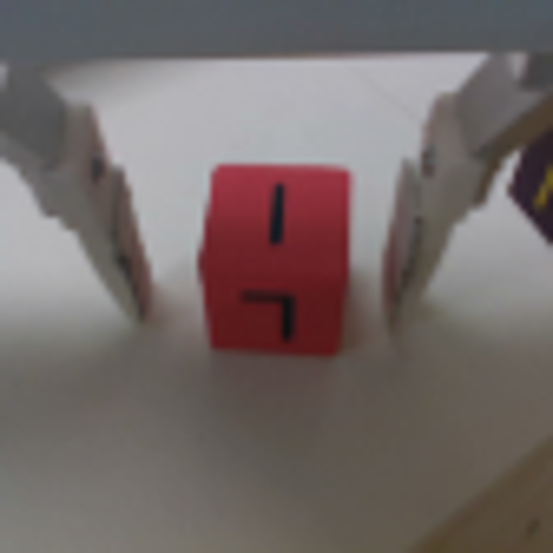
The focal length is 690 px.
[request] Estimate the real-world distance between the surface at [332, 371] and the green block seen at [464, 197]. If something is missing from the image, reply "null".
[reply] null
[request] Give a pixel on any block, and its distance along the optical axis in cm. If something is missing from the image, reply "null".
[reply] [286, 260], 16.6 cm
